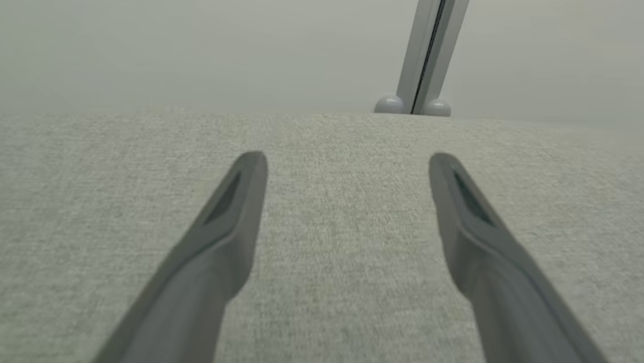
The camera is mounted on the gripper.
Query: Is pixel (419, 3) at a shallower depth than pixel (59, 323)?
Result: no
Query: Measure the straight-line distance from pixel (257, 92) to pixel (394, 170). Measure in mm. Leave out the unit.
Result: 384
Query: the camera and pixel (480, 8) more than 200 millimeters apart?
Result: yes
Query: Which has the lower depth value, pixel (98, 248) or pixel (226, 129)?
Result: pixel (98, 248)
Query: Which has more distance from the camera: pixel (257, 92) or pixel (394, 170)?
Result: pixel (257, 92)
